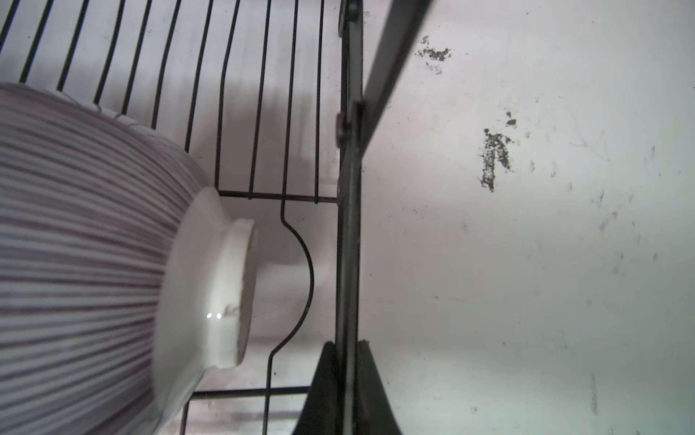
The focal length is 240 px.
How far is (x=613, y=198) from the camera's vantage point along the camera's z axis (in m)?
0.19

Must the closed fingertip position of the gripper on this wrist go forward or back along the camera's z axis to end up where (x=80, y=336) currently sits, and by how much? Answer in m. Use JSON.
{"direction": "back", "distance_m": 0.046}

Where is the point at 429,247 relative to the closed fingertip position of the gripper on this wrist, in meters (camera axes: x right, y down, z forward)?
(0.056, -0.029, 0.069)

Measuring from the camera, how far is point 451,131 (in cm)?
18.5

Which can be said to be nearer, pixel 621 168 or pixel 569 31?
pixel 621 168

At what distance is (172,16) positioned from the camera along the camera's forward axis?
163mm

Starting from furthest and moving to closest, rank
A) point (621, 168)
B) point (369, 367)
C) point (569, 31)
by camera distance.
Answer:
1. point (569, 31)
2. point (621, 168)
3. point (369, 367)

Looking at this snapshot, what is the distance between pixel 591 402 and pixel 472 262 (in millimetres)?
110

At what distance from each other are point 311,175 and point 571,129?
21.6 centimetres

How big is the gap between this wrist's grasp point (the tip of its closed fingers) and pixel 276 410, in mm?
71

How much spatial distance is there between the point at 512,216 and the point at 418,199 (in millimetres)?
71

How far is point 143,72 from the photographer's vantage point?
0.15 metres

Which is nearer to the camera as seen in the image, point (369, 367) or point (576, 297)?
point (369, 367)

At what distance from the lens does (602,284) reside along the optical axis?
175 millimetres

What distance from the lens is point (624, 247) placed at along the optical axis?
18.3 centimetres

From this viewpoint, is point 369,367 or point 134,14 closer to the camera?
point 369,367

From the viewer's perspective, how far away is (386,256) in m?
0.16

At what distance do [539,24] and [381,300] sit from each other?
27.2cm

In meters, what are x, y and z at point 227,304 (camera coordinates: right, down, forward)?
(-0.035, 0.025, 0.072)

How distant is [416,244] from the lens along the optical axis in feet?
0.53

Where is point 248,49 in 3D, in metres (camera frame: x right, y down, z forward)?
(-0.066, -0.103, 0.163)

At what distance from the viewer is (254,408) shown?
0.13 meters

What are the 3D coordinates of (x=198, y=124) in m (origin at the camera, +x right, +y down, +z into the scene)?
(-0.092, -0.051, 0.150)

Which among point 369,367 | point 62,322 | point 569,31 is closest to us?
point 62,322

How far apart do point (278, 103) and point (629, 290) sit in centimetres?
27.8

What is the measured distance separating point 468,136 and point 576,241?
0.11 metres

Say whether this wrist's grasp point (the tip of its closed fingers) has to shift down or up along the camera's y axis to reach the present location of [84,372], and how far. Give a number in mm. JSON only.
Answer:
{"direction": "up", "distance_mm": 21}
